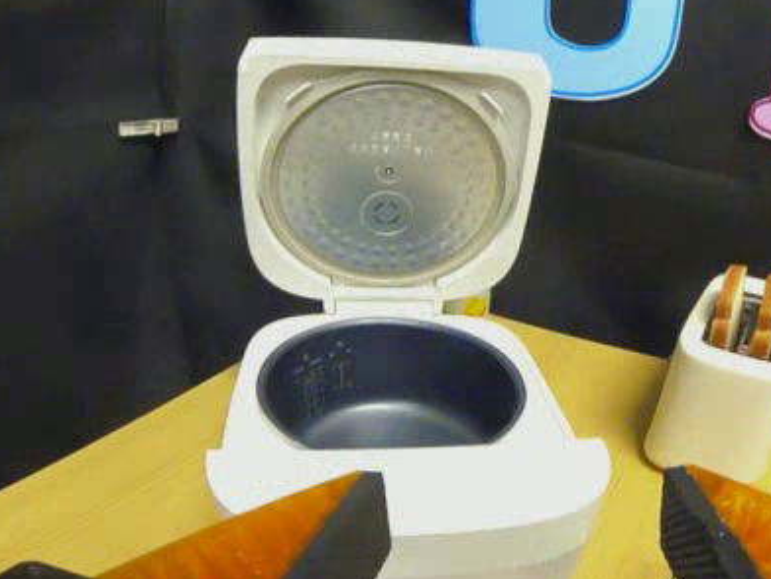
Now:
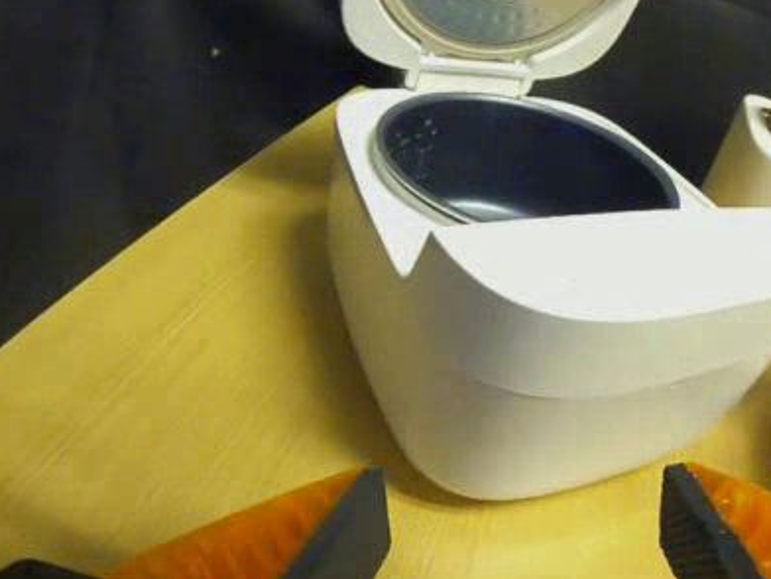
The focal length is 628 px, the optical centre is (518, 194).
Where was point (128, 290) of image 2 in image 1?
[124, 459]
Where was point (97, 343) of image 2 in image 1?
[90, 495]
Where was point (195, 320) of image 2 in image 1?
[165, 488]
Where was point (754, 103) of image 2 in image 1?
[711, 289]
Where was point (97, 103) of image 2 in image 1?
[162, 286]
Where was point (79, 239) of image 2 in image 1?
[153, 398]
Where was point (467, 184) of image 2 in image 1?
[391, 393]
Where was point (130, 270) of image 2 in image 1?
[130, 444]
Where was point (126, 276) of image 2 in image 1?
[126, 448]
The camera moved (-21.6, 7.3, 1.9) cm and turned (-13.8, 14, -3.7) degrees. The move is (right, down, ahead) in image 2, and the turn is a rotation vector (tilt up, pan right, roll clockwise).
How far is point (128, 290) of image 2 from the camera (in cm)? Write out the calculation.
In image 1: (124, 459)
Lens distortion: too large to triangulate
Estimated depth ≈ 39.2 cm
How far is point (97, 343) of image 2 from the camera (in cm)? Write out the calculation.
In image 1: (90, 495)
Lens distortion: too large to triangulate
Estimated depth ≈ 33.7 cm
